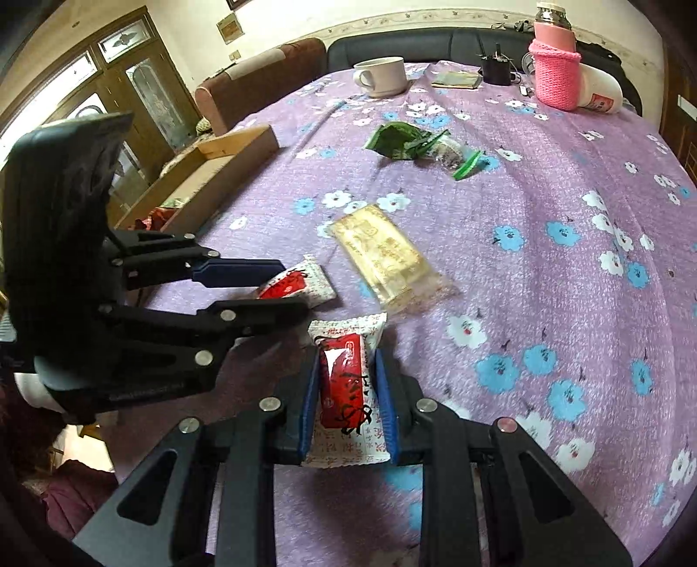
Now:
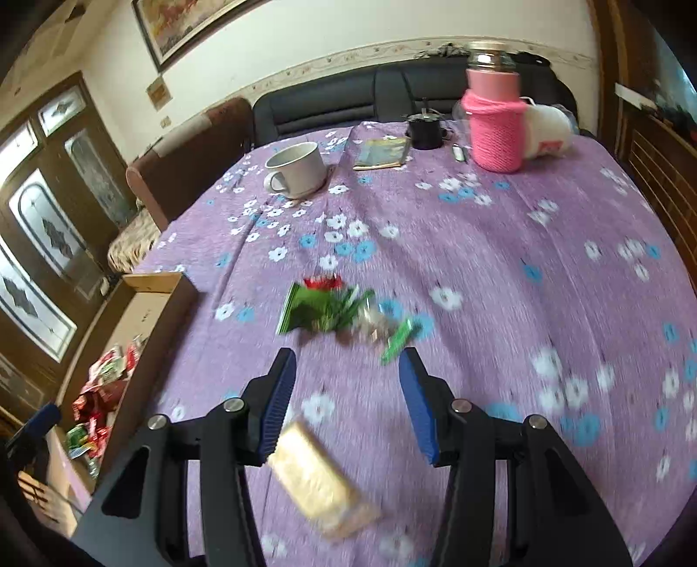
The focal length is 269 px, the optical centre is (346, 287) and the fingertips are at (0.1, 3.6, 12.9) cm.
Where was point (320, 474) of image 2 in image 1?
[391, 242]
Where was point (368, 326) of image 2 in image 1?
[445, 150]
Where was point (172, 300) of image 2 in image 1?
[255, 143]
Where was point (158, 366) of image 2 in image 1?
[222, 198]
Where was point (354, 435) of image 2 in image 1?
[427, 222]
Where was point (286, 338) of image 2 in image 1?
[367, 163]
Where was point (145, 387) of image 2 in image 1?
[205, 211]
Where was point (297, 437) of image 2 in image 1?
[372, 214]
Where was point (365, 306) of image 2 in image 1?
[443, 138]
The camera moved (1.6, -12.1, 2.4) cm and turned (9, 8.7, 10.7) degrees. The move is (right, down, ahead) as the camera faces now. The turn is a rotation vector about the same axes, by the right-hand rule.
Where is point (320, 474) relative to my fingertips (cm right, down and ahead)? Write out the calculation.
Match in image 1: (391, 242)
Lens distortion: too large to triangulate
Depth by eye ≈ 13.7 cm
Right of the camera ≈ -1.6 cm
Down from the camera ≈ 11.6 cm
Offset = (right, down, depth) - fingertips = (-1.6, 11.6, 13.7) - (0.1, 3.6, 12.9) = (-1.7, 8.0, 0.8) cm
Between the fingers? no
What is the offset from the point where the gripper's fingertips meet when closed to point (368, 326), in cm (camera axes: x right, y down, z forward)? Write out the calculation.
Match in image 1: (445, 150)
Lens distortion: too large to triangulate
Depth by eye ≈ 19.4 cm
Right of the camera = (x - centre x) * depth / focal length = (368 - 346) * 19.4 / 269 = 1.6 cm
Down from the camera = (y - centre y) * depth / focal length = (326 - 287) * 19.4 / 269 = 2.8 cm
Offset = (right, down, depth) - fingertips = (1.6, 2.8, 19.4) - (0.1, 3.6, 12.9) = (1.5, -0.8, 6.5) cm
Between the fingers? no
